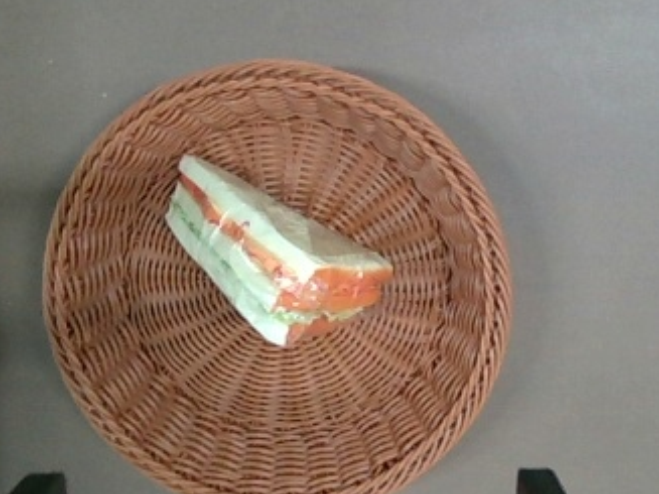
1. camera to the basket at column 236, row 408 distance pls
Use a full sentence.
From the lens, the basket at column 236, row 408 is about 55.3 centimeters away.
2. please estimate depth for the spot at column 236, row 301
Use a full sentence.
From where the picture was taken, the spot at column 236, row 301 is about 47.8 centimeters away.
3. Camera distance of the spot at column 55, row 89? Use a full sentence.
Along the camera's viewing axis, the spot at column 55, row 89 is 54.2 centimeters out.
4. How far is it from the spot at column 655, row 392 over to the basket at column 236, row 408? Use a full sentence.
The spot at column 655, row 392 and the basket at column 236, row 408 are 29.0 centimeters apart.
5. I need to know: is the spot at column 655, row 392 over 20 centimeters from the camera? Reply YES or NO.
YES.
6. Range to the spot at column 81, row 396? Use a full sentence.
In this image, the depth of the spot at column 81, row 396 is roughly 51.8 centimeters.
